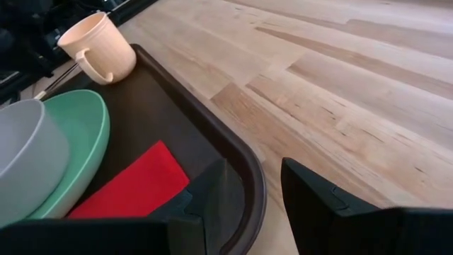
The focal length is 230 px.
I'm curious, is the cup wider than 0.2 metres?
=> no
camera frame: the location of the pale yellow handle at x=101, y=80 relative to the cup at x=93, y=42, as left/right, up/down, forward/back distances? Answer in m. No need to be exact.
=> right: 0.00 metres / down: 0.05 metres / forward: 0.02 metres
